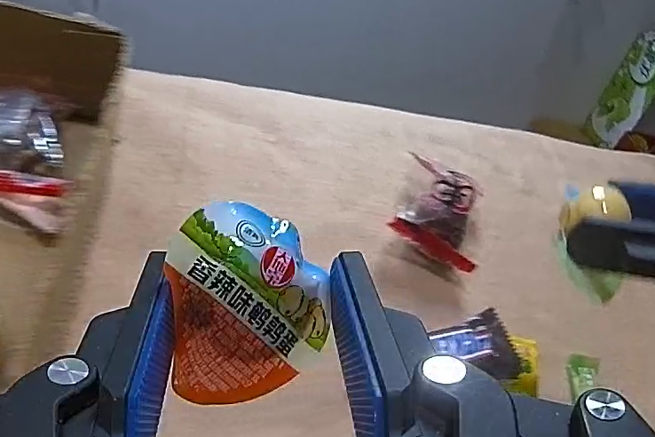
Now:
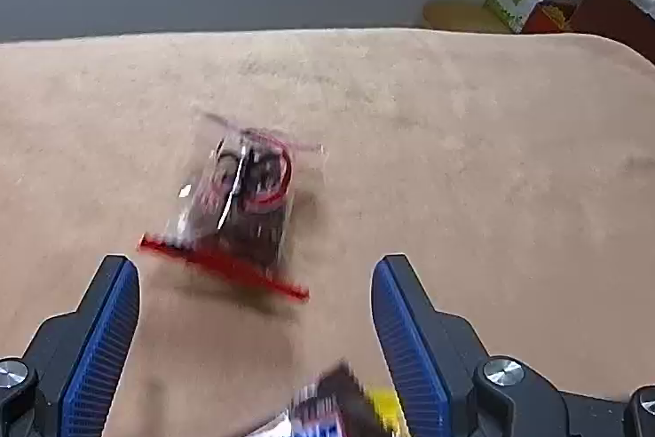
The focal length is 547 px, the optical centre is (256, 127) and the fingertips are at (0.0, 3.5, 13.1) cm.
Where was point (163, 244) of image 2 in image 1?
[405, 223]
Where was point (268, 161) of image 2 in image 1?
[465, 188]
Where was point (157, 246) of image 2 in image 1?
[400, 225]
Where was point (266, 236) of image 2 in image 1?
[459, 230]
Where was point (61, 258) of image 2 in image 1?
[334, 226]
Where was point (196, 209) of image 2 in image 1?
[421, 207]
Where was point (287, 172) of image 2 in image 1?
[472, 198]
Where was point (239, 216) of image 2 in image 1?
[447, 214]
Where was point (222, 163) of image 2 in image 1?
[438, 185]
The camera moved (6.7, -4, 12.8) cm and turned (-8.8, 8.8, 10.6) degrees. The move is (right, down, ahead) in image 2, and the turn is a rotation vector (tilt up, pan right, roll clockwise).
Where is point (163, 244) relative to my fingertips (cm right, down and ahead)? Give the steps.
Same point in image 1: (405, 223)
Lens distortion: small
Corrected for the turn = (405, 223) rotated by (8.8, -8.8, -10.6) degrees = (324, 117)
Disparity in x = 324 - 163 = 161 px
Pixels from centre = 324 - 256 = 68 px
Depth = (focal length * move right - pixels from centre * move ahead) / disparity = (547 * 6.7 - 68 * 12.8) / 161 = (3664.9 - 870.4) / 161 = 2794.5 / 161 = 17.4 cm
Right of the camera = (x - centre x) * depth / focal length = (163 - 256) * 17.4 / 547 = -3.0 cm
Down from the camera = (y - centre y) * depth / focal length = (244 - 127) * 17.4 / 547 = 3.7 cm
From the fingertips = (right, down, depth) - fingertips = (-3.0, 3.7, 17.4) - (0.0, 3.5, 13.1) = (-3.0, 0.2, 4.3) cm
Is that point where the fingertips would close? no
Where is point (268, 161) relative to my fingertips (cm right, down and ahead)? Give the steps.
Same point in image 1: (465, 188)
Lens distortion: too large to triangulate
Depth by eye: about 18.0 cm
Right of the camera = (x - centre x) * depth / focal length = (268 - 256) * 18.0 / 547 = 0.4 cm
Down from the camera = (y - centre y) * depth / focal length = (161 - 127) * 18.0 / 547 = 1.1 cm
From the fingertips = (right, down, depth) - fingertips = (0.4, 1.1, 18.0) - (0.0, 3.5, 13.1) = (0.4, -2.4, 4.9) cm
Is that point where the fingertips would close? no
